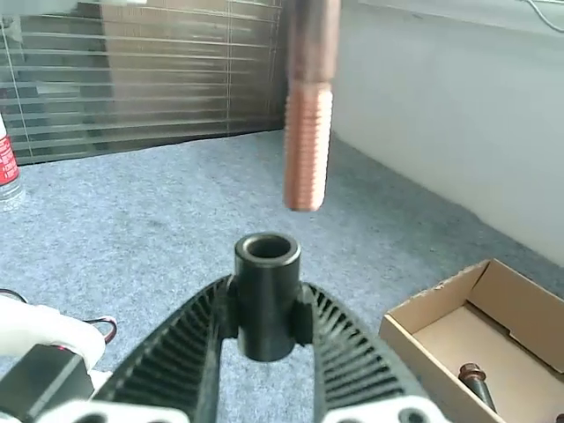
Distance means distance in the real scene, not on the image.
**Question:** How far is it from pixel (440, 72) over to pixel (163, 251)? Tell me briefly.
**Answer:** It's about 44.7 cm.

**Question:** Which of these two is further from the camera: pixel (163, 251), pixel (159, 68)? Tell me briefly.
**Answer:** Pixel (159, 68), I'd say.

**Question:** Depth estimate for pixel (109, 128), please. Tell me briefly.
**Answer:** The depth is 65.0 cm.

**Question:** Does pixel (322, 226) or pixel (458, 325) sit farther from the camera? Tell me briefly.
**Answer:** Pixel (322, 226) is more distant.

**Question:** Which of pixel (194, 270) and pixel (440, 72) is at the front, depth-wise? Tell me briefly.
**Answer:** Pixel (194, 270).

